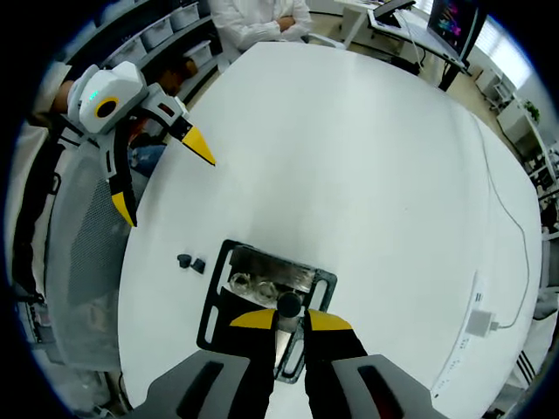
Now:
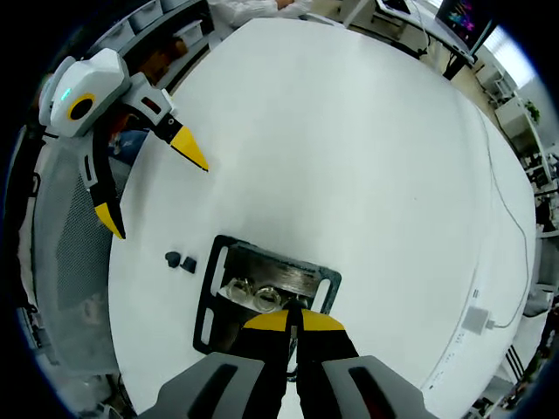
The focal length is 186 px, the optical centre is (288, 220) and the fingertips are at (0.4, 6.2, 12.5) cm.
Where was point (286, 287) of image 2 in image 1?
[284, 282]
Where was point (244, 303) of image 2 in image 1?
[245, 296]
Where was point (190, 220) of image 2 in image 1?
[201, 225]
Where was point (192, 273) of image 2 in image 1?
[201, 273]
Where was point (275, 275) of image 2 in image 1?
[275, 271]
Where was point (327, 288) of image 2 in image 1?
[324, 289]
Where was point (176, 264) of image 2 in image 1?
[187, 265]
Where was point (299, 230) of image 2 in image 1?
[299, 235]
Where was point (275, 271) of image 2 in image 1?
[275, 267]
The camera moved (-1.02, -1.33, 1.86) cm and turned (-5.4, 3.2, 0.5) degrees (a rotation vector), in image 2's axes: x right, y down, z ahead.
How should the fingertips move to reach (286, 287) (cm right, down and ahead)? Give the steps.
In image 1: (284, 282)
Lens distortion: small
Without the rotation = (284, 282) rotated by (5.4, -3.2, -0.5) degrees = (274, 263)
Parallax in y = 263 - 287 = -24 px
Pixels from centre = 263 - 220 = 43 px
Depth = (focal length * move down - pixels from centre * move ahead) / parallax = (186 * (-1.33) - 43 * 1.86) / (-24) = (-247.38 - 79.98) / (-24) = -327.36 / (-24) = 13.6 cm
Right of the camera ~ -0.1 cm
Down from the camera ~ 5.1 cm
From the fingertips = (right, down, depth) - fingertips = (-0.1, 5.1, 13.6) - (0.4, 6.2, 12.5) = (-0.5, -1.1, 1.1) cm
Between the fingers? maybe
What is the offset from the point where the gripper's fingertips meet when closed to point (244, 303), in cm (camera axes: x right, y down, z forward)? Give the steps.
In image 1: (245, 296)
Lens distortion: small
Without the rotation = (245, 296) rotated by (5.4, -3.2, -0.5) degrees = (236, 278)
Parallax in y = 278 - 303 = -25 px
Pixels from centre = 278 - 220 = 58 px
Depth = (focal length * move down - pixels from centre * move ahead) / parallax = (186 * (-1.33) - 58 * 1.86) / (-25) = (-247.38 - 107.88) / (-25) = -355.26 / (-25) = 14.2 cm
Right of the camera ~ -3.7 cm
Down from the camera ~ 6.9 cm
From the fingertips = (right, down, depth) - fingertips = (-3.7, 6.9, 14.2) - (0.4, 6.2, 12.5) = (-4.1, 0.7, 1.7) cm
Between the fingers? no
